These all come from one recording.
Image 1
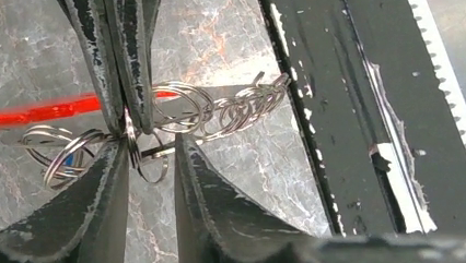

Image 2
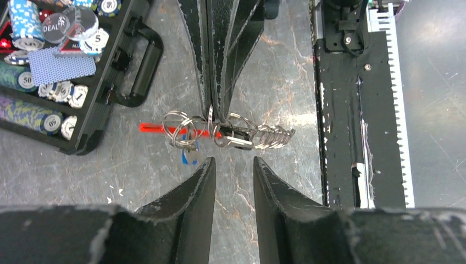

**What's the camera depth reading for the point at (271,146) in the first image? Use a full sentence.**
The distance between the lens and the point at (271,146) in the first image is 0.384 meters.

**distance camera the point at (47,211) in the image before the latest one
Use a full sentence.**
The depth of the point at (47,211) in the image before the latest one is 0.086 meters.

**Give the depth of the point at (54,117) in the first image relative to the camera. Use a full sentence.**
From the lens, the point at (54,117) in the first image is about 0.358 meters away.

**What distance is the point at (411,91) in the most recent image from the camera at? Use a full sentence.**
The z-distance from the camera to the point at (411,91) in the most recent image is 0.376 meters.

